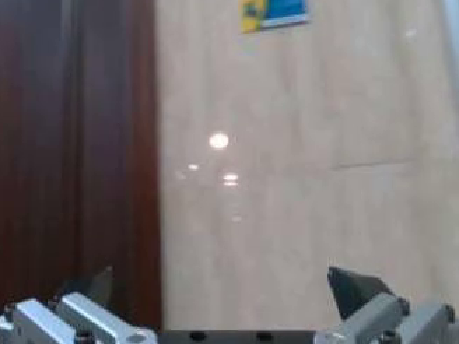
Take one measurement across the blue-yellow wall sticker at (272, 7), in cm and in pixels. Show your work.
True span ≈ 11.3 cm
Opposite edges: (241, 12), (305, 2)
Span in pixels = √((305 - 241)² + (12 - 2)²) = 65 px
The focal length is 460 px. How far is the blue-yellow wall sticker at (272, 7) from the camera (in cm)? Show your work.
Depth = focal length × true span / span in pixels = 460 × 11.3 / 65 = 80.0 cm
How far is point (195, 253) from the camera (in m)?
0.719
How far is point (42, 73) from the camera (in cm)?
93.3
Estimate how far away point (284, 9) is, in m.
0.811
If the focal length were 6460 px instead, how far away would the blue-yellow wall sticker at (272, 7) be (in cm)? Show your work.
Depth = focal length × true span / span in pixels = 6460 × 11.3 / 65 = 1123.0 cm
